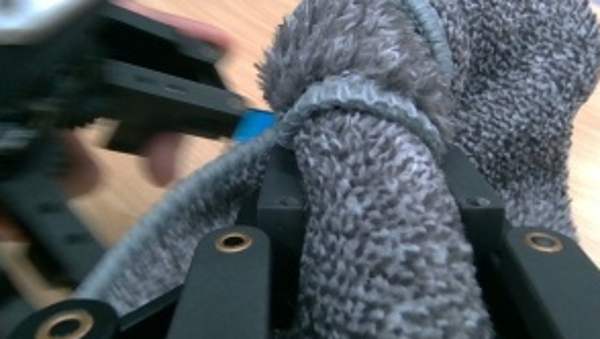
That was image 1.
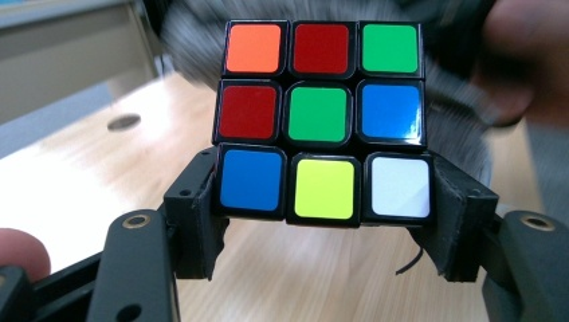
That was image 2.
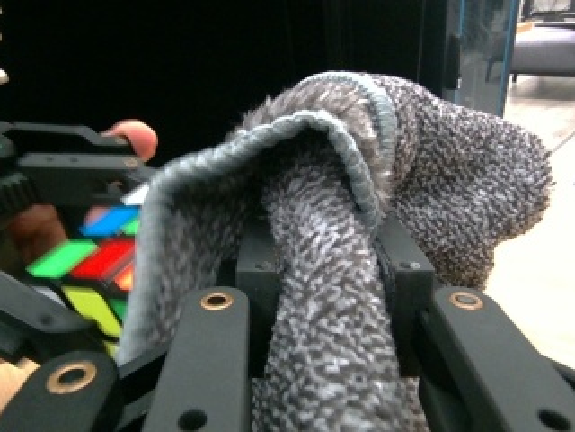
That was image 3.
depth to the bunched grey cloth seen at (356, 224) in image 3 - 8.1 cm
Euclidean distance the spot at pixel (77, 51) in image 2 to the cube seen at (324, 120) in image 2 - 175.5 cm
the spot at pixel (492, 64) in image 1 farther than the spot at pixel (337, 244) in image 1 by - 3.1 cm
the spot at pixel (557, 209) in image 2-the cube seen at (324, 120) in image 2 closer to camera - the cube seen at (324, 120) in image 2
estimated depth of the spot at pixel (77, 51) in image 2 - 141.3 cm
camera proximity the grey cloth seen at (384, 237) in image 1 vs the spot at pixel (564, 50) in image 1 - the grey cloth seen at (384, 237) in image 1
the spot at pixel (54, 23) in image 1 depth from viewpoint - 7.4 cm
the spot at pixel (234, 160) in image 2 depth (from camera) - 8.6 cm
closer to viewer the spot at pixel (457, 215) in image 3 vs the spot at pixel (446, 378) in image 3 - the spot at pixel (446, 378) in image 3
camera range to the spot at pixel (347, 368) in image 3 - 6.2 cm
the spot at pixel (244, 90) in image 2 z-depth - 9.0 cm
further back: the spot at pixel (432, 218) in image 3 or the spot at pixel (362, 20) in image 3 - the spot at pixel (362, 20) in image 3
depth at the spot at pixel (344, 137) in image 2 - 8.6 cm
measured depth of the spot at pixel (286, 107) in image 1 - 8.8 cm
